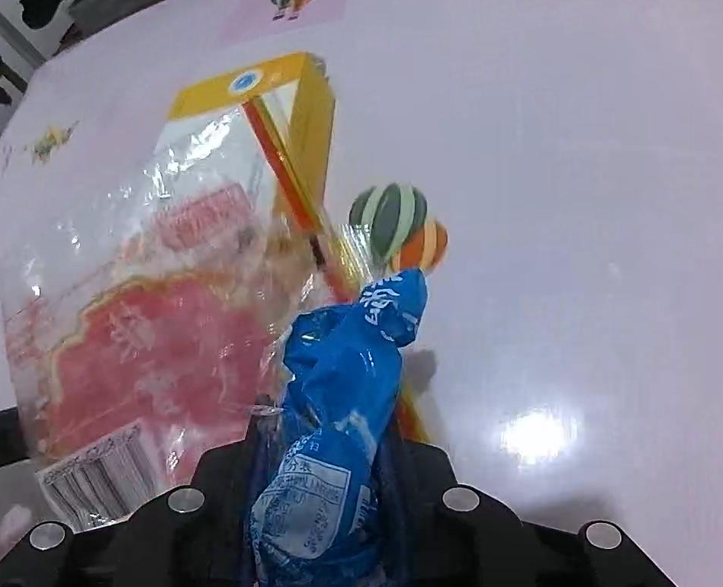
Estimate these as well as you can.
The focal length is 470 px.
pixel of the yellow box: (286,95)
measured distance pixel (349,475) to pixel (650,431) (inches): 4
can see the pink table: Yes.
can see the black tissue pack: No.
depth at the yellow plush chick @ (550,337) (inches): No yellow plush chick in this image.
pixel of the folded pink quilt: Not in view.
